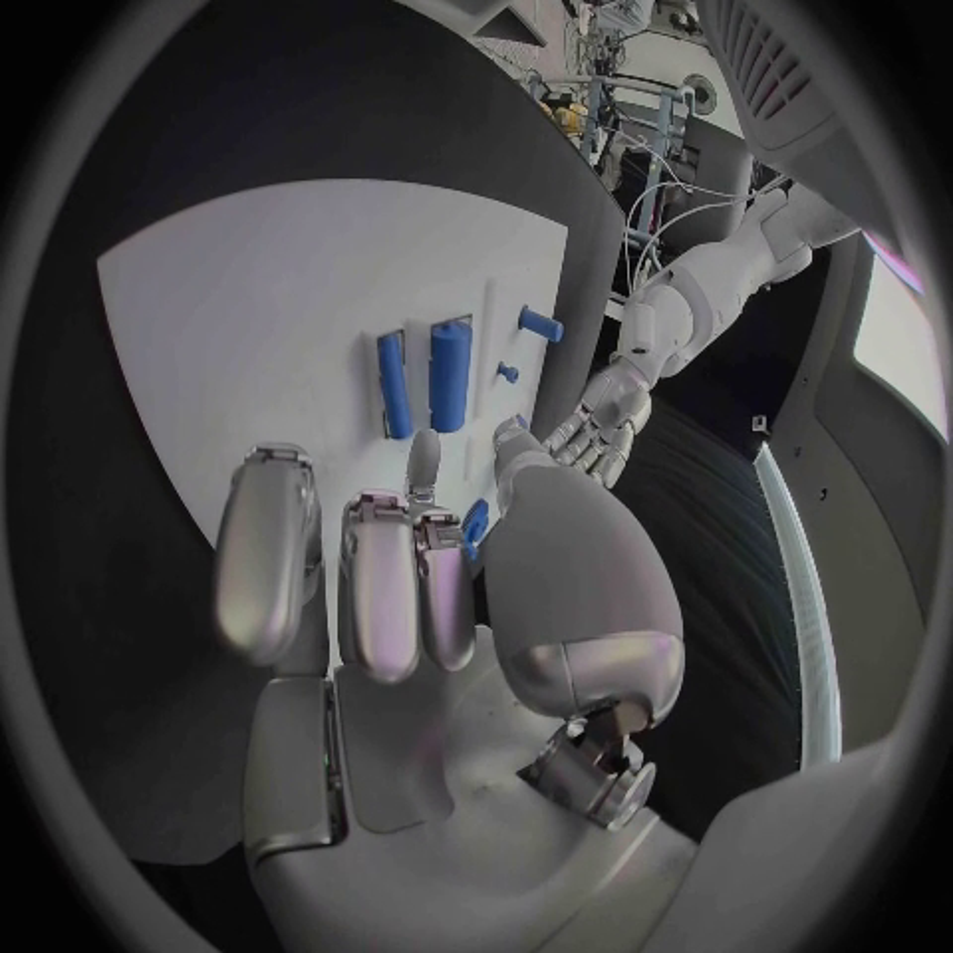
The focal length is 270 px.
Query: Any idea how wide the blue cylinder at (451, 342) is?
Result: About 24 millimeters
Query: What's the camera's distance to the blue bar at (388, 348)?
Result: About 134 millimeters
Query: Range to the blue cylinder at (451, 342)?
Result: About 154 millimeters
